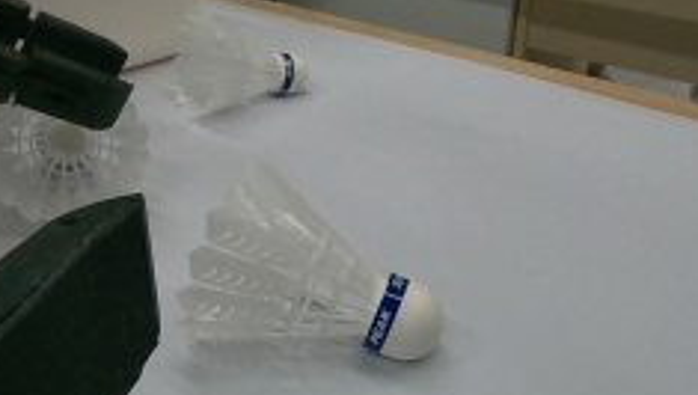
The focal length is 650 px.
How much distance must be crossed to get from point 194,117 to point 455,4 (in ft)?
4.289

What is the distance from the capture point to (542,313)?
235 millimetres

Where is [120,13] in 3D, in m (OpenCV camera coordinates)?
(-0.148, -0.120, 0.426)

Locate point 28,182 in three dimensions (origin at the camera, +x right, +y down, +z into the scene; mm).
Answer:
(-136, -7, 284)

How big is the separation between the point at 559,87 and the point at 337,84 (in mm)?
157

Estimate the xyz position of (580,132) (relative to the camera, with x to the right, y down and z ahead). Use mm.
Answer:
(139, -39, 378)

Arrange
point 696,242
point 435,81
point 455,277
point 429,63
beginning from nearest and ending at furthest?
point 455,277 → point 696,242 → point 435,81 → point 429,63

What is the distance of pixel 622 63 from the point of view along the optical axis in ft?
4.612

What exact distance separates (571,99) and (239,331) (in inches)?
11.98

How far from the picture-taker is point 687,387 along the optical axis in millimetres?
203

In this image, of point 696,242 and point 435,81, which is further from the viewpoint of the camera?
point 435,81

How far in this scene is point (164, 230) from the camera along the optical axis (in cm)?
28.3

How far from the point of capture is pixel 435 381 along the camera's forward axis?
8.12 inches

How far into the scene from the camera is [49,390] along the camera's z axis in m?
0.070

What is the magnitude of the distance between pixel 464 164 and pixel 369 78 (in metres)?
0.139

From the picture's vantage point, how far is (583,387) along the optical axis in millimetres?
203

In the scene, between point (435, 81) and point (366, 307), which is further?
point (435, 81)

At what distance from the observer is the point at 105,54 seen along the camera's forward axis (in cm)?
29.1

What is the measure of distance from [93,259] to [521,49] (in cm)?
155.9

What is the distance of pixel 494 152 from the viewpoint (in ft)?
1.155

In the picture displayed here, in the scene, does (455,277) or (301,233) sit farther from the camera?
(455,277)

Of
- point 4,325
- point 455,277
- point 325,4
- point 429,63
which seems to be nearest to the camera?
point 4,325

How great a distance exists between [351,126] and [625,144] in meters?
0.160
